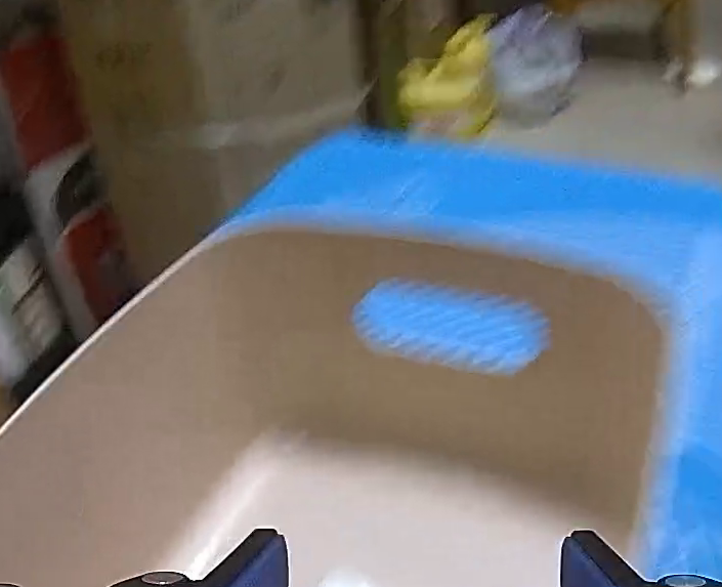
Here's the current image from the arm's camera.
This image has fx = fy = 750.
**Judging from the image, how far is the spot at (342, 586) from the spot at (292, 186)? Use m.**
0.409 meters.

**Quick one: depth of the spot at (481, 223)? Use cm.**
54.3 centimeters.

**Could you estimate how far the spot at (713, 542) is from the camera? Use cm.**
30.4 centimeters.

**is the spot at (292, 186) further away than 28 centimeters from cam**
Yes.

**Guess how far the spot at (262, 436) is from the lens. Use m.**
0.378 meters.

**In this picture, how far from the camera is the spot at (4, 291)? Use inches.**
43.1 inches.

